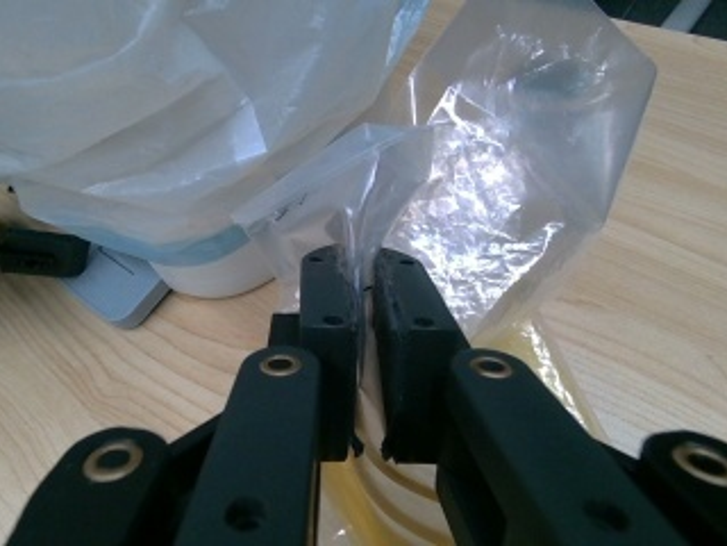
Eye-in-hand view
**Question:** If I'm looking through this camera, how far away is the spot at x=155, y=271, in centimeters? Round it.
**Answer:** 25 cm

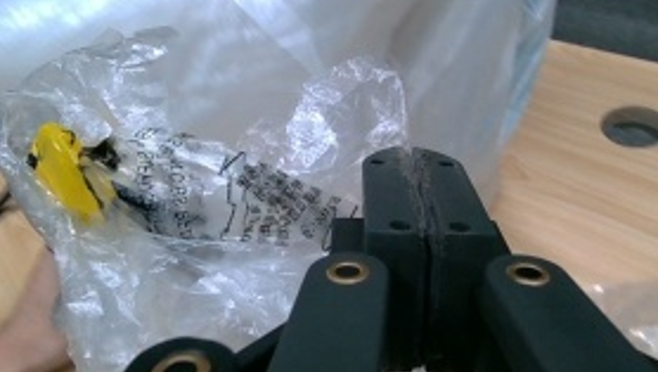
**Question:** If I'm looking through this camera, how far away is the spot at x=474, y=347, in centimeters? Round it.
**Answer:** 8 cm

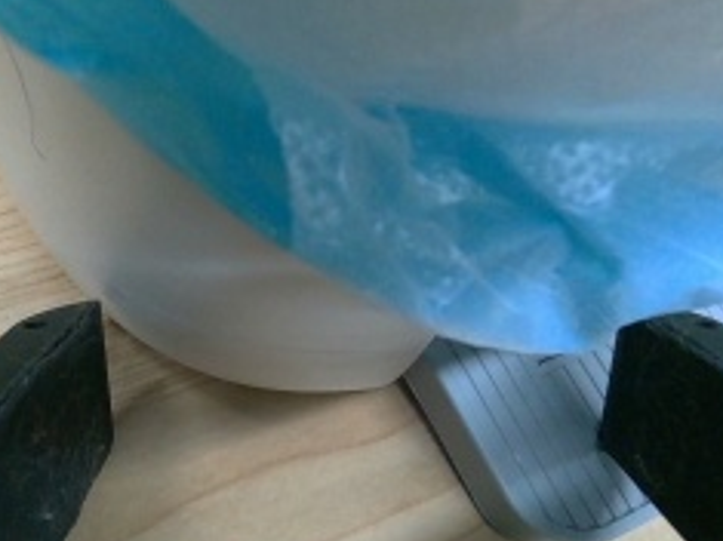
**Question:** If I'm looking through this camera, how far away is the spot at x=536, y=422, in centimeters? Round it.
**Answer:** 11 cm

